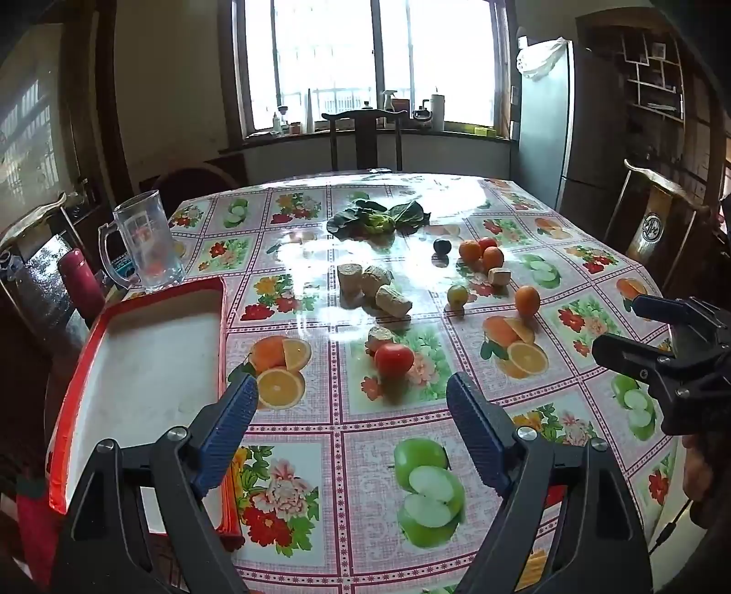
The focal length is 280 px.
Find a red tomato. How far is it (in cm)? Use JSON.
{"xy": [394, 359], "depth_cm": 23.5}
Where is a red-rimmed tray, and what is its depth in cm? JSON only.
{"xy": [150, 366], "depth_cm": 25.5}
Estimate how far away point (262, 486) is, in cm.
16.7
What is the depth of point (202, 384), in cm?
23.9
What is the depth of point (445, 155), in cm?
151.9
